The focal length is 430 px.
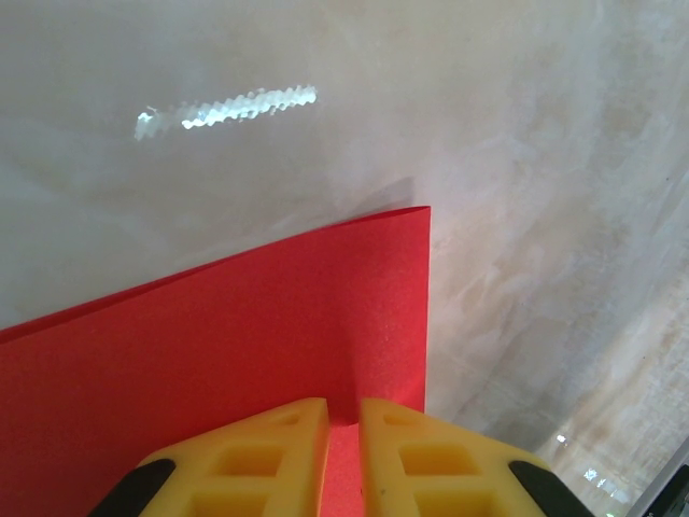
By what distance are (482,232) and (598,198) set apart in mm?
58

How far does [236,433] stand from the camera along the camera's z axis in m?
0.072

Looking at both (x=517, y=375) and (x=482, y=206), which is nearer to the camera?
(x=482, y=206)

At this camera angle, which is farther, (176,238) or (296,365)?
(296,365)

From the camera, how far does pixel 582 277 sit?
14.6 centimetres

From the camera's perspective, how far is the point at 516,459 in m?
0.064

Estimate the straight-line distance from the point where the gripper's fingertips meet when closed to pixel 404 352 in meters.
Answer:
0.021

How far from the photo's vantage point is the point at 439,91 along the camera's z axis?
8.3cm

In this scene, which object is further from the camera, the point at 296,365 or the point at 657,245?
the point at 657,245

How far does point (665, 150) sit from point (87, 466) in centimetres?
19.6

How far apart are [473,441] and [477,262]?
0.164 feet

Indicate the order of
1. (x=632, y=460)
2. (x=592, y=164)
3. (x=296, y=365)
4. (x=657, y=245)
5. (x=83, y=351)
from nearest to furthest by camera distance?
(x=83, y=351)
(x=296, y=365)
(x=592, y=164)
(x=657, y=245)
(x=632, y=460)

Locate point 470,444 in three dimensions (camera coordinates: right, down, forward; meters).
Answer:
(0.022, 0.030, 0.069)

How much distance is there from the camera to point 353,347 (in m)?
0.092

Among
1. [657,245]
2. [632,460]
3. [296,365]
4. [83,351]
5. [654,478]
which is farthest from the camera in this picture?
[654,478]

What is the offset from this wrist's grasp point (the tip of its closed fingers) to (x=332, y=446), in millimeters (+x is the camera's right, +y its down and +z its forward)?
(-2, 8, 4)

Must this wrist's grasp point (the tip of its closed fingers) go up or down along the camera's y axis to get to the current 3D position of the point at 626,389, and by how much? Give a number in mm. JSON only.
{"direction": "down", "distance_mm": 32}

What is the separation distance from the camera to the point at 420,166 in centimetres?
8.6

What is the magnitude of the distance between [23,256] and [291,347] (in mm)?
46

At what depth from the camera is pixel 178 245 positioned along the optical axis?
0.063 m

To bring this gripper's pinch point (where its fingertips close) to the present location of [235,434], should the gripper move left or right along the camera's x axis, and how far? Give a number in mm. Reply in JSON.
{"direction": "left", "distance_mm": 18}

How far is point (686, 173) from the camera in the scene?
0.566ft

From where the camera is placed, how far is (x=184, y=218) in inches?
2.45

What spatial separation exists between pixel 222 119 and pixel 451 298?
0.071 m

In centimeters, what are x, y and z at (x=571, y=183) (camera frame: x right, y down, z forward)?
(6.8, -2.3, 12.3)

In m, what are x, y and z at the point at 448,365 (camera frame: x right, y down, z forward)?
(0.030, 0.028, 0.116)

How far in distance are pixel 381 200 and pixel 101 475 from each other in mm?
69
